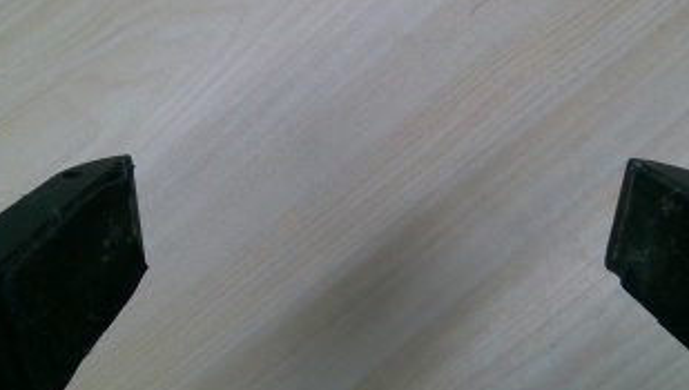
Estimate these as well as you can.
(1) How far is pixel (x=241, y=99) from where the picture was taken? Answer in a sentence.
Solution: In camera coordinates, pixel (x=241, y=99) has a depth of 17.5cm.
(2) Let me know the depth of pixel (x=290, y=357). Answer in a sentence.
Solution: From where the picture was taken, pixel (x=290, y=357) is about 16.3cm away.
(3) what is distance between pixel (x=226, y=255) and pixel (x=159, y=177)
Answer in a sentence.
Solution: Measured in 3D, the distance from pixel (x=226, y=255) to pixel (x=159, y=177) is 3.8cm.
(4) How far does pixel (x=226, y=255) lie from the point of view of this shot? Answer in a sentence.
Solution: Looking through the camera, pixel (x=226, y=255) is about 16.9cm away.
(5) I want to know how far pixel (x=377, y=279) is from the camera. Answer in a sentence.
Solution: Pixel (x=377, y=279) lies at roughly 16.4cm from the camera.
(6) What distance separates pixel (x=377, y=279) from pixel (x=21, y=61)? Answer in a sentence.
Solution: The segment joining pixel (x=377, y=279) and pixel (x=21, y=61) has a length of 15.9cm.
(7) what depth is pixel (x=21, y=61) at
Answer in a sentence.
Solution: In camera coordinates, pixel (x=21, y=61) has a depth of 18.3cm.
